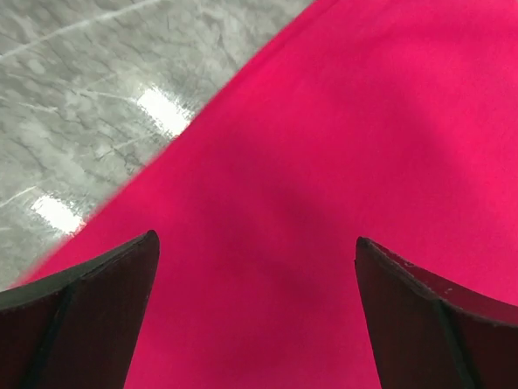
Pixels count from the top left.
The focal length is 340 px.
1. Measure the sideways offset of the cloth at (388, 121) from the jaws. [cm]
right by 9.0cm
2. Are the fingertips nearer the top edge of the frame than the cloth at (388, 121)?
no
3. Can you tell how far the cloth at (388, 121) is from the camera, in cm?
about 24.7cm
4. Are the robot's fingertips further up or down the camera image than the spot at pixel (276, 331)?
up
